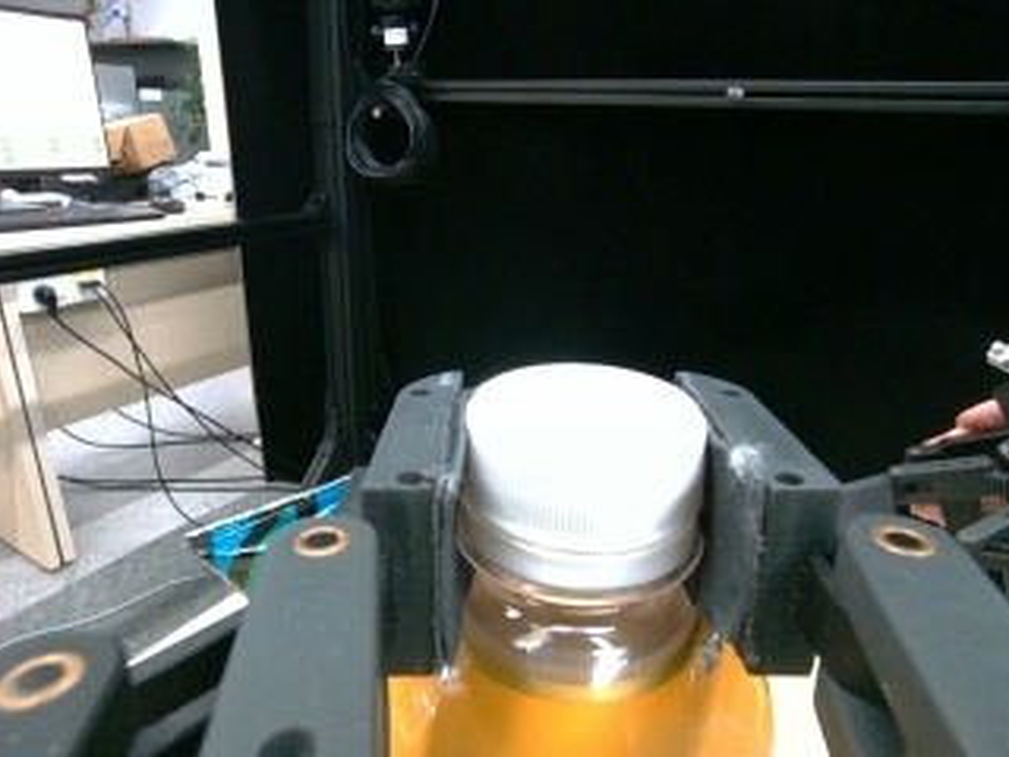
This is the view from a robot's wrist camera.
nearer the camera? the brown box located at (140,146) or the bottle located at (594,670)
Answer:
The bottle is nearer the lens.
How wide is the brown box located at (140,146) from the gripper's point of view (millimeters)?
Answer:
152 mm or so.
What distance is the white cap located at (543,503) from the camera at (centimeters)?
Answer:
Depth: 7 cm.
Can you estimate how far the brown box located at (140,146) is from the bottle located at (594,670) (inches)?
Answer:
My estimate is 82 in.
